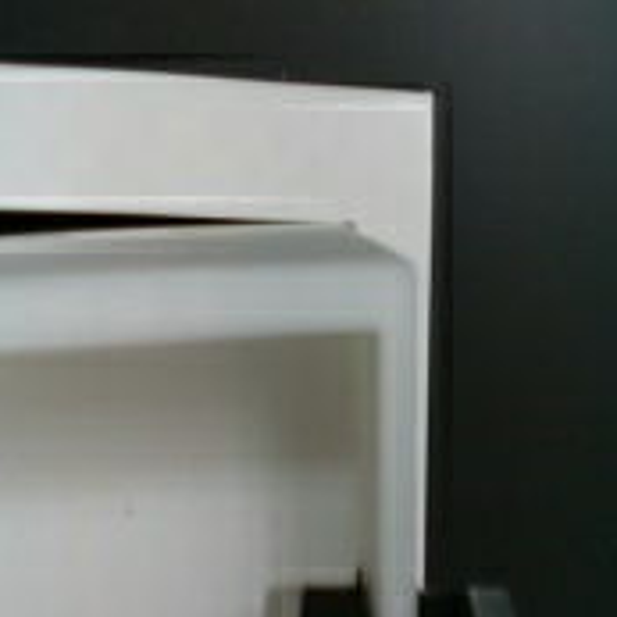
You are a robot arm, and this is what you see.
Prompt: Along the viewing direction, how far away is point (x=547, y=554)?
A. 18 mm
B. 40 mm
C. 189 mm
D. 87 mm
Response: C

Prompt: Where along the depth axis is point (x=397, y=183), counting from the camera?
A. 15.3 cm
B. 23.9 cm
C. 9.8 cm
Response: A

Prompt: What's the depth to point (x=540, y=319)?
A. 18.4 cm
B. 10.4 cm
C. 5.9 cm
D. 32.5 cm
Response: A

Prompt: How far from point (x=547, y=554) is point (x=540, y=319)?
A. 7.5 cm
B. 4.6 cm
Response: B

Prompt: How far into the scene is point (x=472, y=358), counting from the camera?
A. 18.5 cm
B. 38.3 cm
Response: A

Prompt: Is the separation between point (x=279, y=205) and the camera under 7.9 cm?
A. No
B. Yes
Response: A

